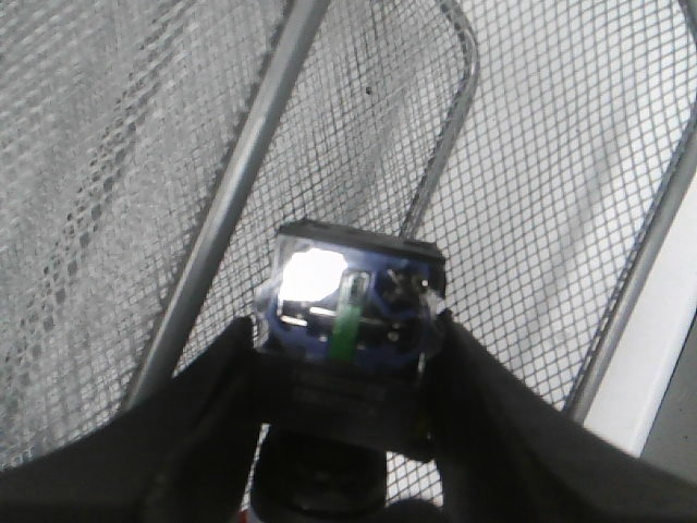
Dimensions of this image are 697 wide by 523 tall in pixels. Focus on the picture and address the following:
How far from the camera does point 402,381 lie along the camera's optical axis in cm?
10.5

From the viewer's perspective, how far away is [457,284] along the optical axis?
249 millimetres

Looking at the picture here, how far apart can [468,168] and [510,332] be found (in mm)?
78

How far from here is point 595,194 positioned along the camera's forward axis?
244 mm

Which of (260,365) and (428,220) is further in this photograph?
(428,220)

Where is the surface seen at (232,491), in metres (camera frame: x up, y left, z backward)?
(-0.047, 0.021, -0.098)

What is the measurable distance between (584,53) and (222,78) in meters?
0.176

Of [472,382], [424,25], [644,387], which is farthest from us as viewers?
[644,387]

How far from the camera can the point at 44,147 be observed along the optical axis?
24.9 centimetres

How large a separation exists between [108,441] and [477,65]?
7.36 inches

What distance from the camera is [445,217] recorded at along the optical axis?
9.88 inches

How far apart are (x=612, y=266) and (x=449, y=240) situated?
0.240 ft

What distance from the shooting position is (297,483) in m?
0.105

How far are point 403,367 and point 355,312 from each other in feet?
0.047

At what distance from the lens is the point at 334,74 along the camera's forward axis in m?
0.240

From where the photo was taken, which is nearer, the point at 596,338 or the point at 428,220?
the point at 596,338

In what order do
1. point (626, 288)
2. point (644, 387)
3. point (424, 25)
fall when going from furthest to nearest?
point (644, 387) → point (424, 25) → point (626, 288)

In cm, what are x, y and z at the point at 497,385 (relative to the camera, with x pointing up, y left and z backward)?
(-2.5, -2.4, -8.9)

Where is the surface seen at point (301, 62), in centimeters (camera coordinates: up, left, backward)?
(3.3, 0.9, -10.0)

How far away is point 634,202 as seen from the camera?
242mm

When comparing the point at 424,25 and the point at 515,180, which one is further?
the point at 515,180

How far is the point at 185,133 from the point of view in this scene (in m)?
0.193

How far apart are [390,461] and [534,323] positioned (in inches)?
3.54
